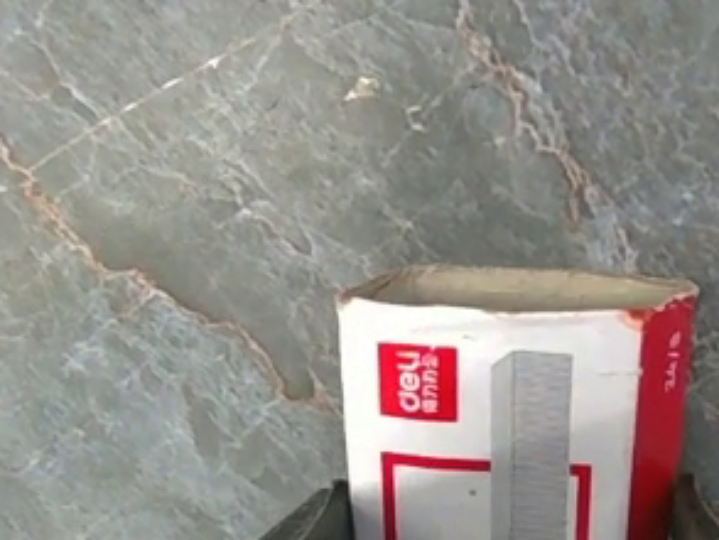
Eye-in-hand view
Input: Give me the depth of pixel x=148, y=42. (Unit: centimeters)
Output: roughly 13.8 cm
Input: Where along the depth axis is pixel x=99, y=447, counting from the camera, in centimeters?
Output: roughly 16.2 cm
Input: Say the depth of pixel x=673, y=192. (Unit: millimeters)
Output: roughly 129 mm
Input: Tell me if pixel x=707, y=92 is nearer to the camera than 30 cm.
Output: yes
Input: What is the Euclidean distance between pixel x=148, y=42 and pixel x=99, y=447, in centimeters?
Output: roughly 6.0 cm
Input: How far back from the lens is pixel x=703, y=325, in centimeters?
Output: roughly 13.4 cm
